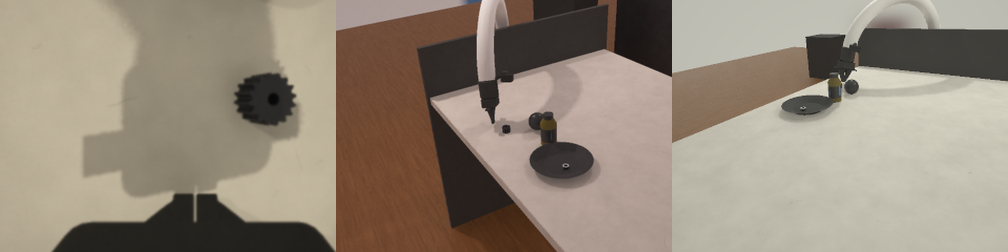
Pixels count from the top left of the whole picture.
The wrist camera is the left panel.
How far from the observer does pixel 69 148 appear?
0.446 feet

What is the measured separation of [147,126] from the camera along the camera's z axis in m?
0.140

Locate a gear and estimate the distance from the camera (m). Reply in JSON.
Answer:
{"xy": [260, 99], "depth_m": 0.128}

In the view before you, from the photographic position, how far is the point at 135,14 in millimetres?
134

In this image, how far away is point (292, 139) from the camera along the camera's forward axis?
154 mm

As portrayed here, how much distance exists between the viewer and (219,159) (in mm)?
148

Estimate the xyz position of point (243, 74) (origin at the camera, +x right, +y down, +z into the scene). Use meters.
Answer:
(0.041, -0.028, 0.145)

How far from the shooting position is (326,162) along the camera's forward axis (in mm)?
159

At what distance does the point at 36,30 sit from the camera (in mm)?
129

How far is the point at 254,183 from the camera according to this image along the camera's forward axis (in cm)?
15.3
